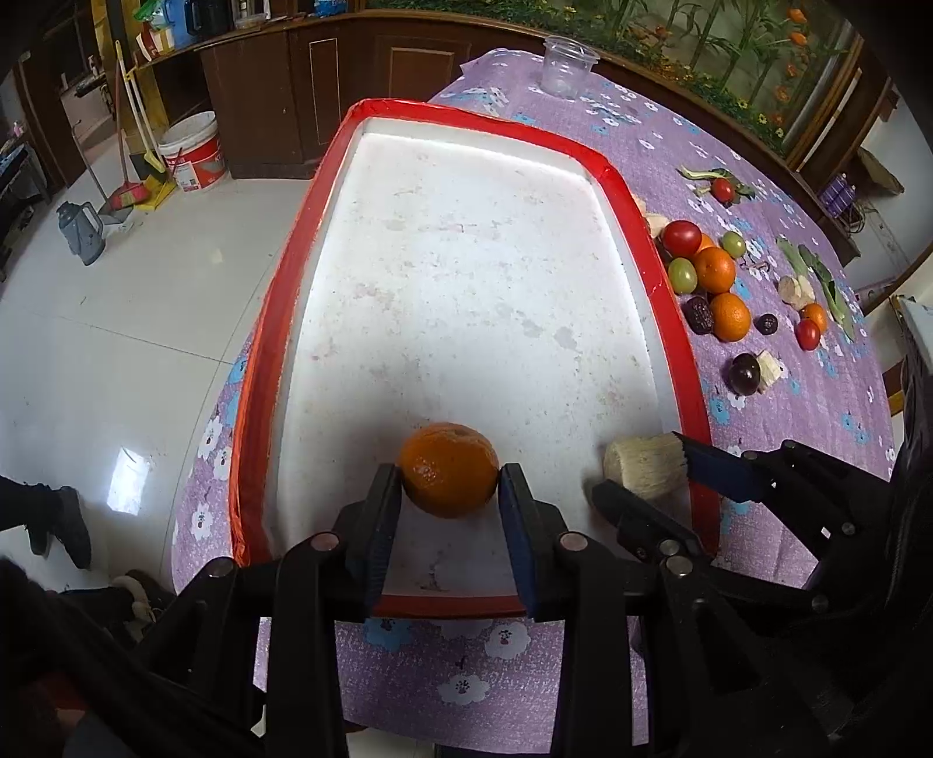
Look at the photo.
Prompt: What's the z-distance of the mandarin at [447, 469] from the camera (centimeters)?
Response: 11.2

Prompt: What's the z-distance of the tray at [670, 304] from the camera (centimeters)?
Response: 18.0

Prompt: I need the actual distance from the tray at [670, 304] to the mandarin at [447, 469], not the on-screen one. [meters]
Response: 0.166

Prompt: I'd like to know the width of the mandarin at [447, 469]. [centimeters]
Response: 3.2

